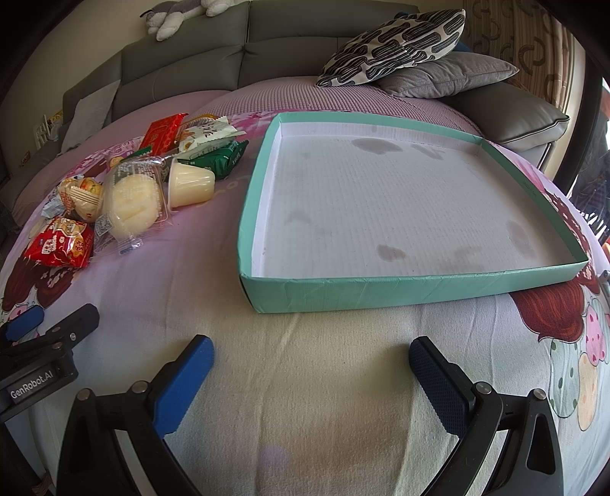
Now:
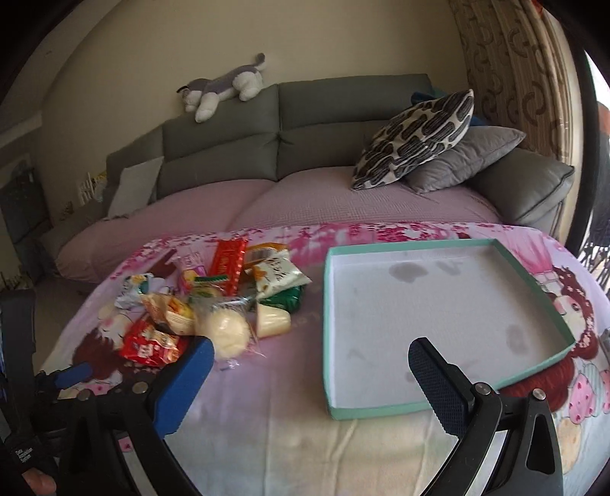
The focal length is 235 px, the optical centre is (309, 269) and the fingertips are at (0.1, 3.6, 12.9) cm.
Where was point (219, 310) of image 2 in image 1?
[127, 174]
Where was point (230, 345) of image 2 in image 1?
[133, 214]
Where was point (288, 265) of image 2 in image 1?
[222, 124]
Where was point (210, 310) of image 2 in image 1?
[116, 175]
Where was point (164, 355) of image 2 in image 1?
[67, 246]
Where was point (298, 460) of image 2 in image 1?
[203, 386]
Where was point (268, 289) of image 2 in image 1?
[192, 146]
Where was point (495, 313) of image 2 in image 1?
[490, 204]
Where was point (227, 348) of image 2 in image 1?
[128, 219]
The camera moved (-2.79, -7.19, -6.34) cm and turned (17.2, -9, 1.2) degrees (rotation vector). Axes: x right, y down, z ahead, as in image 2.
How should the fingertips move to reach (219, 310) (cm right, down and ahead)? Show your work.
Match in image 1: (127, 174)
Lens distortion: too large to triangulate
Estimated depth ≈ 23.6 cm
Right of the camera ≈ -9.6 cm
Down from the camera ≈ 4.4 cm
From the fingertips = (right, down, depth) − fingertips = (-9.6, 4.4, 23.6) − (0.1, 3.6, 12.9) = (-9.7, 0.8, 10.7) cm
Between the fingers? no
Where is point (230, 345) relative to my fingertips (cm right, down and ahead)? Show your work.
Match in image 1: (133, 214)
Lens distortion: too large to triangulate
Estimated depth ≈ 22.1 cm
Right of the camera ≈ -8.0 cm
Down from the camera ≈ 7.7 cm
From the fingertips = (right, down, depth) − fingertips = (-8.0, 7.7, 22.1) − (0.1, 3.6, 12.9) = (-8.1, 4.1, 9.2) cm
Between the fingers? no
